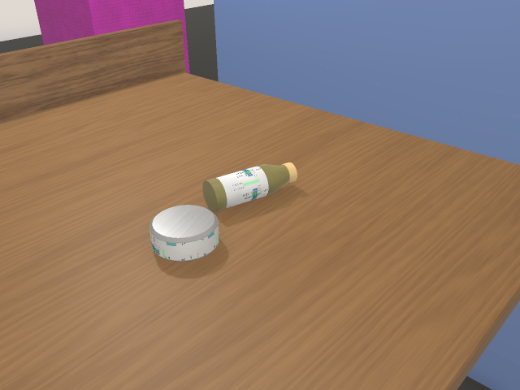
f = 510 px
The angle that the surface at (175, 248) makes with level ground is 90°.
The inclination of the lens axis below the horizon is 29°.
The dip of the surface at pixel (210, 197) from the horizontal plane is 90°.
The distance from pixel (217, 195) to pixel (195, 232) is 9.5 cm.
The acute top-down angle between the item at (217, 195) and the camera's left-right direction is 32°.
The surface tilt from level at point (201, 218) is 0°.
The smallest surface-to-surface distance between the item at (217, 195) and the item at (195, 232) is 3.0 cm.
